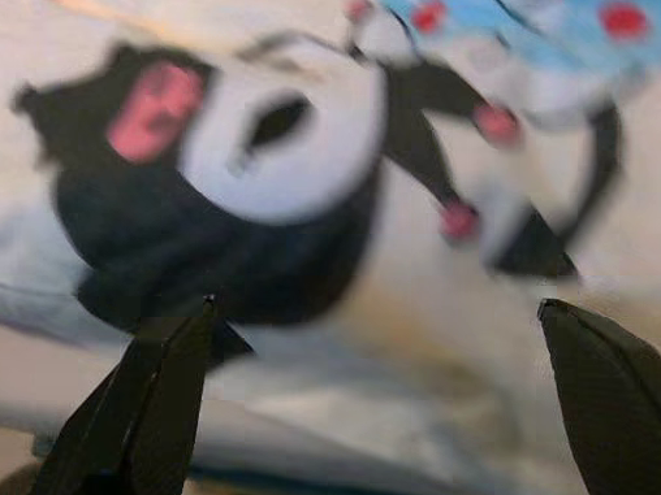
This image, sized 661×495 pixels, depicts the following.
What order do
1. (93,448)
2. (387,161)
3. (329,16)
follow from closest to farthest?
(93,448) → (387,161) → (329,16)

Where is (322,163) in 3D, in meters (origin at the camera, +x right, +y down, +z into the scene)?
(-0.002, -0.023, 0.142)

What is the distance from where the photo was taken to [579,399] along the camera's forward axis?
3.68 inches

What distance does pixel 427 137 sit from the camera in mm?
137

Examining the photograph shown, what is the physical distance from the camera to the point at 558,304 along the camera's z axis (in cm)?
12.0

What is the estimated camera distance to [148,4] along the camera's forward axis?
246mm

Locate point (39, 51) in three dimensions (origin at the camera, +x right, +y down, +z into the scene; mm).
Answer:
(-130, -88, 234)

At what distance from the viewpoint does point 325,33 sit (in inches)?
7.44

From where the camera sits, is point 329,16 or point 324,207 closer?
point 324,207

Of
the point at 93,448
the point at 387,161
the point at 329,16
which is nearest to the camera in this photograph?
the point at 93,448

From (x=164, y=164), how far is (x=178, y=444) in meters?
0.101

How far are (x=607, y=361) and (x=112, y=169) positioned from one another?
0.150m

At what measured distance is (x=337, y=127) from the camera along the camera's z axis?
0.144 metres

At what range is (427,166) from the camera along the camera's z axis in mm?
133

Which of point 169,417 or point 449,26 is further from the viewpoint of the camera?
point 449,26

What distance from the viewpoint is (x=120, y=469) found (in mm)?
66

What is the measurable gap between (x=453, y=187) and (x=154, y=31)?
6.63 inches

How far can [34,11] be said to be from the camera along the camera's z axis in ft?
0.845

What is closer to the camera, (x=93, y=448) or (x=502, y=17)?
(x=93, y=448)

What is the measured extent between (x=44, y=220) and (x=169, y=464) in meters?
0.131

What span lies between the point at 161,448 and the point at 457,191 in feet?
0.289

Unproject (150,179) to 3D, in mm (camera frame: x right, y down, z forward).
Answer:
(-55, -21, 161)

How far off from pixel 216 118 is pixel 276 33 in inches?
2.31
